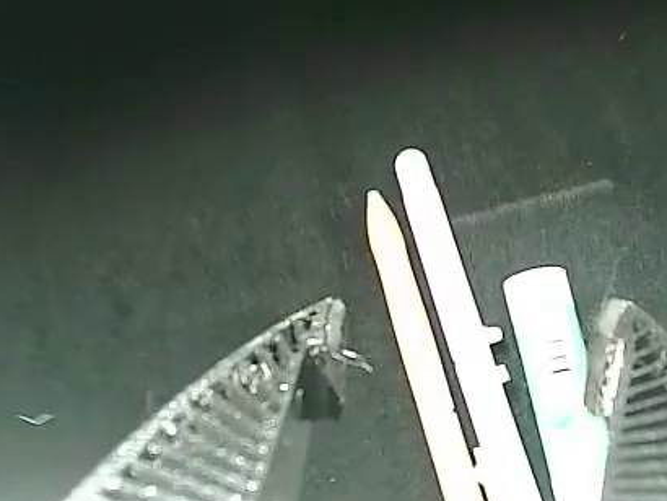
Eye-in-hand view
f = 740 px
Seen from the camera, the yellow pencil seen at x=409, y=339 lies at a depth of 22.2cm.
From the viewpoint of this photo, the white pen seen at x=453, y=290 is 22.4cm away.
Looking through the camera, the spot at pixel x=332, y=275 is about 23.0cm away.
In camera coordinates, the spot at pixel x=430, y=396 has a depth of 21.7cm.
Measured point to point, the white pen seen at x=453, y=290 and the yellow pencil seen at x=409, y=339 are 2.0cm apart.
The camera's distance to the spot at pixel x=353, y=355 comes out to 22.3cm.
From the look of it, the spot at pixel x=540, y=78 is 24.2cm from the camera.
